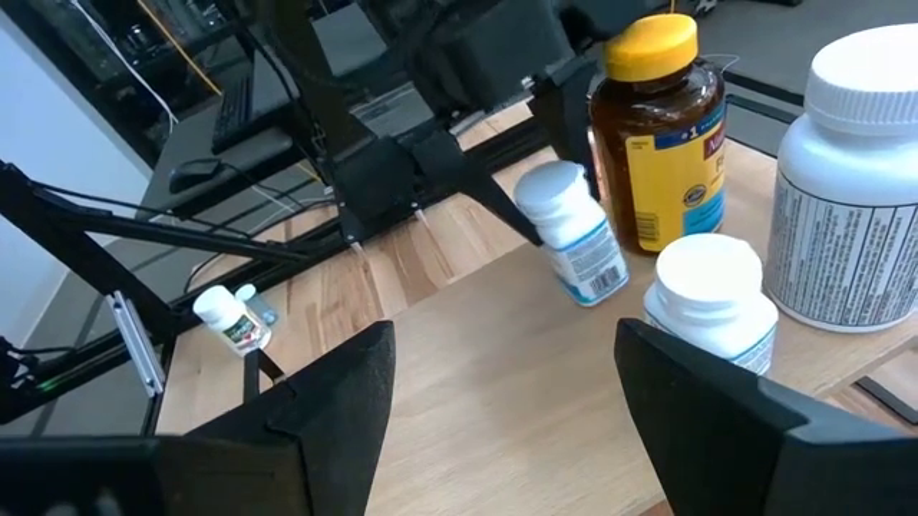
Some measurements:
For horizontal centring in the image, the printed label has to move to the left.
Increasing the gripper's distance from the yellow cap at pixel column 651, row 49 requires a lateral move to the left.
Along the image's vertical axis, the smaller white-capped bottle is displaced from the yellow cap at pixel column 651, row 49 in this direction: down.
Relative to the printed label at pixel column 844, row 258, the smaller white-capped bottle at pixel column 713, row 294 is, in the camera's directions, 2.7 inches to the left, 0.5 inches down and 0.8 inches back.
